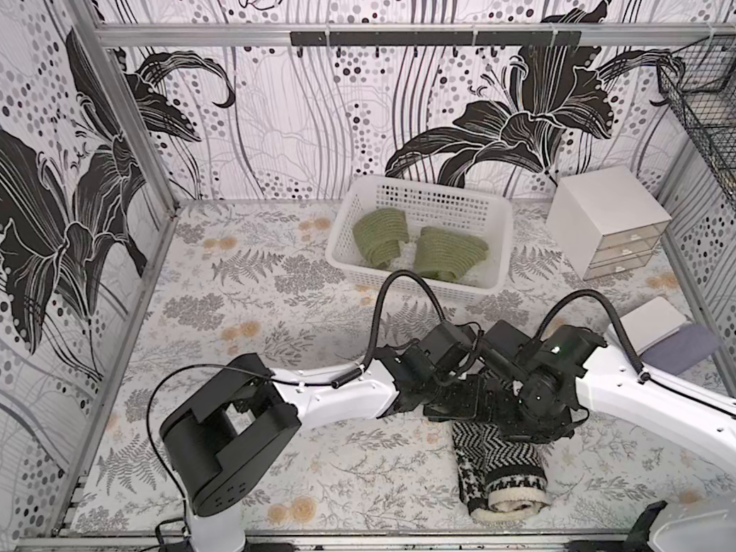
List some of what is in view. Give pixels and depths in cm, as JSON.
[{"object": "white plastic laundry basket", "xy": [460, 239], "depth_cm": 105.3}, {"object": "white mini drawer cabinet", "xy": [606, 222], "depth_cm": 99.9}]
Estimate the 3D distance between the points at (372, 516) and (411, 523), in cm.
6.1
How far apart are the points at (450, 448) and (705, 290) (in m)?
0.675
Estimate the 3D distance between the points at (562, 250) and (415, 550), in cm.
67.0
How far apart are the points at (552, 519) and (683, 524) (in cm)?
23.8
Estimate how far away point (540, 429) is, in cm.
67.7
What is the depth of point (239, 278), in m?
1.101
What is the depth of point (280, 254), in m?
1.137
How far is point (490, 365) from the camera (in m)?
0.681
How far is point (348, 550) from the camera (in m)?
0.776
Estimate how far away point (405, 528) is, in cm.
79.6
